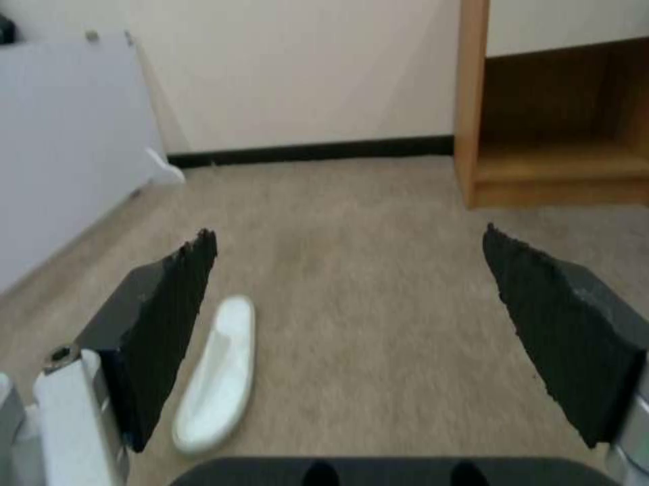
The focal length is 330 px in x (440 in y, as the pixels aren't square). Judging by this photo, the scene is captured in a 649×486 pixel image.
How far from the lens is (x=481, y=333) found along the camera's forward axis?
21.89 inches

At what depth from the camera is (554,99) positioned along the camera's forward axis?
3.091 ft

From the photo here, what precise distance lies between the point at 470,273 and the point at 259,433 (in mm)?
464

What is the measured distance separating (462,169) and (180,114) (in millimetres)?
1034

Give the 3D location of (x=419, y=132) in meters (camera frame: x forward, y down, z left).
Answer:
(1.104, -0.282, -0.318)

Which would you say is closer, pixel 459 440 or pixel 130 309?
pixel 130 309

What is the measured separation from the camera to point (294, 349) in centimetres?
58.5

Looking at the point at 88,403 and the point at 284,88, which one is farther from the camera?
the point at 284,88

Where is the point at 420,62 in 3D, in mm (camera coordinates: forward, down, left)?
(1009, -421, -294)

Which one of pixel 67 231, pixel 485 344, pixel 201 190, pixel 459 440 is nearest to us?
pixel 459 440

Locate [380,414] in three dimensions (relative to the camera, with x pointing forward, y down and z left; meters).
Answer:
(0.476, 0.186, -0.080)

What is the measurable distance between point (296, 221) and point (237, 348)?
15.60 inches

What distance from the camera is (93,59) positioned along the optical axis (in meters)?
1.040

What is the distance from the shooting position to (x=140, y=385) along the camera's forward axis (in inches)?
2.95

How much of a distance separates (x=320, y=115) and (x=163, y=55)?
598 millimetres

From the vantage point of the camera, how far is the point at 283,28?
1057 millimetres

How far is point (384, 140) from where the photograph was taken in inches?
44.71

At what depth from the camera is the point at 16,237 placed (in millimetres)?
837

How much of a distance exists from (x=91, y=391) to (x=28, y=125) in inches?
44.04

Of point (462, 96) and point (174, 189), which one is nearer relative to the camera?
point (462, 96)

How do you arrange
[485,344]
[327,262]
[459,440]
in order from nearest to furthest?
[459,440]
[485,344]
[327,262]

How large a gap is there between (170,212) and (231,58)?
451 mm

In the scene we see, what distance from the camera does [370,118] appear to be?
44.08 inches
